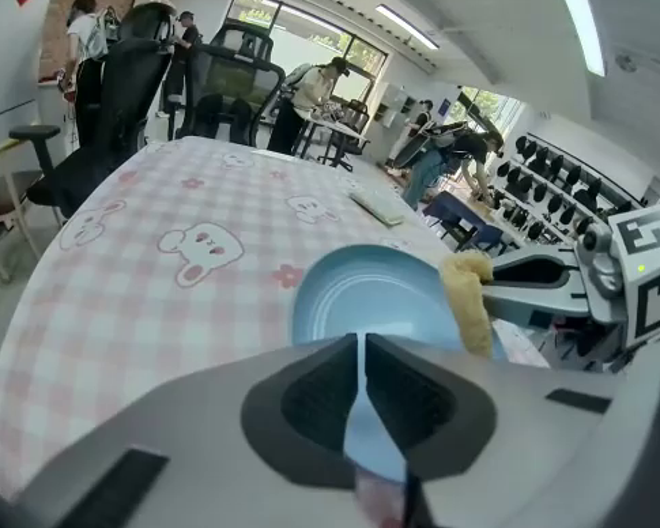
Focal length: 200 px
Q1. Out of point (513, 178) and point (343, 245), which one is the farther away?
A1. That's point (513, 178).

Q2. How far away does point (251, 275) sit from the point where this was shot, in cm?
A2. Point (251, 275) sits about 20.1cm away.

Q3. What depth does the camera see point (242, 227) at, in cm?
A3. It's roughly 24.4cm from the lens.

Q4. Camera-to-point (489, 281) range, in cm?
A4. It's 14.6cm away.

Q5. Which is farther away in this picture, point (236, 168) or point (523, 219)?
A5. That would be point (523, 219).

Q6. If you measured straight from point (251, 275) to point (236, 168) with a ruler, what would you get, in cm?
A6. Close to 25.4cm.

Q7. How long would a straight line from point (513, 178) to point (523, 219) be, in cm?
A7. They're about 53.0cm apart.

